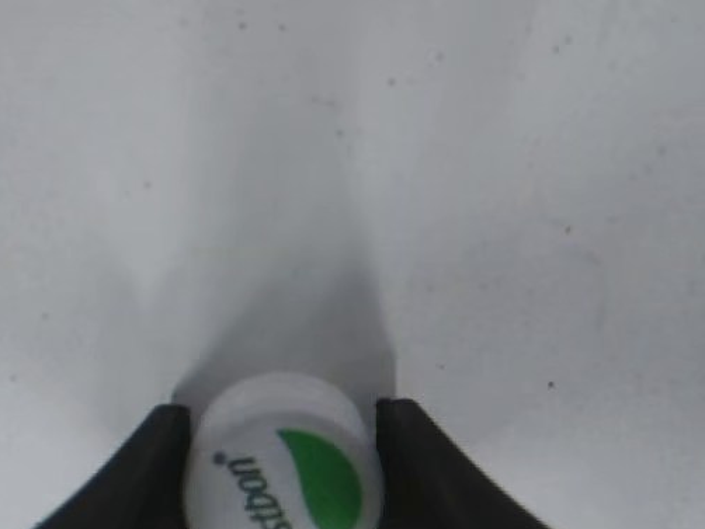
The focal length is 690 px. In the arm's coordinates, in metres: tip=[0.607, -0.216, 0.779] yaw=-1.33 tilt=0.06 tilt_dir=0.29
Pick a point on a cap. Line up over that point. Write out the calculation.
Cap: at (282, 476)
Where the gripper would land: (285, 455)
Offset right in the picture ≈ 0.000 m
Offset up in the picture ≈ 0.007 m, after correcting for the viewing angle (in raw pixels, the point is below the landing spot)
Picture right, in the arm's axes = (cos(yaw), sin(yaw)) = (cos(-1.33), sin(-1.33)) = (0.238, -0.971)
Picture up, in the arm's axes = (-sin(yaw), cos(yaw)) = (0.971, 0.238)
Move = offset right · picture right + offset up · picture up = 0.000 · (0.238, -0.971) + 0.007 · (0.971, 0.238) = (0.007, 0.002) m
Target = tip + move = (0.607, -0.216) + (0.007, 0.002) = (0.614, -0.214) m
Length of the move = √(0.007² + 0.002²) = 0.007 m
Lined up before the move (within 0.02 m)? 0.007 < 0.02, so yes
